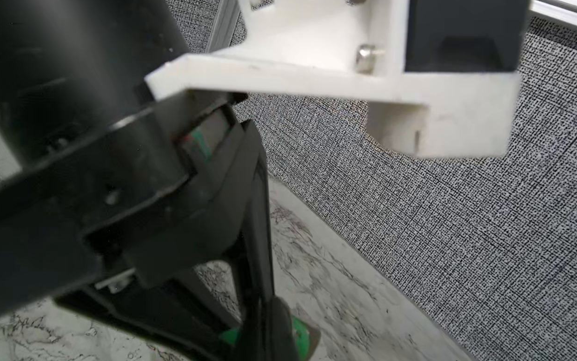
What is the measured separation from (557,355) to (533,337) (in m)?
0.031

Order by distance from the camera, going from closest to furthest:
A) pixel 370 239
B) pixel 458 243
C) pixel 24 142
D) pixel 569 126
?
pixel 24 142, pixel 569 126, pixel 458 243, pixel 370 239

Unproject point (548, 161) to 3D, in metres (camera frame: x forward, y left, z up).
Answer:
(0.489, -0.380, 0.031)

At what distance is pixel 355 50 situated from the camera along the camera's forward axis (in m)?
0.084

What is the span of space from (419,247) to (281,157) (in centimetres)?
34.0

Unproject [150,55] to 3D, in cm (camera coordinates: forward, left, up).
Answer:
(7.7, 3.7, 3.1)

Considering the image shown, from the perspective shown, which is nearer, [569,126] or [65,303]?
[65,303]

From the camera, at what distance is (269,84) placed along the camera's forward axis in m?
0.069

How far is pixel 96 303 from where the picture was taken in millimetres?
95

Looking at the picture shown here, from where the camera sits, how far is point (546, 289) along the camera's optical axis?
522mm

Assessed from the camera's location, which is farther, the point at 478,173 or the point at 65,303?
the point at 478,173

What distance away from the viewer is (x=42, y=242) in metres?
0.052

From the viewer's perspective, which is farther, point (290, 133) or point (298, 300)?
point (290, 133)

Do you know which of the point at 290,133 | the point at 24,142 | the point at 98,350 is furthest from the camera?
the point at 290,133

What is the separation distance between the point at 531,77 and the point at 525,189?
0.522ft

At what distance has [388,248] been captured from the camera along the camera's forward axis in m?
0.645

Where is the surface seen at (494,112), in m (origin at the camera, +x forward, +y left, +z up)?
(0.081, -0.051, 0.017)

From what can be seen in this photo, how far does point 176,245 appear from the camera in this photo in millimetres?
57

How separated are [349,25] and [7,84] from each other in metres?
0.086

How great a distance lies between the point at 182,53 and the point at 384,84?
0.058 metres

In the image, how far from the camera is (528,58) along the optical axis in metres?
0.472

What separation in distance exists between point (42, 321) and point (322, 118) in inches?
21.83

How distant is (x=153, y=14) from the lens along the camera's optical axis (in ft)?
0.265
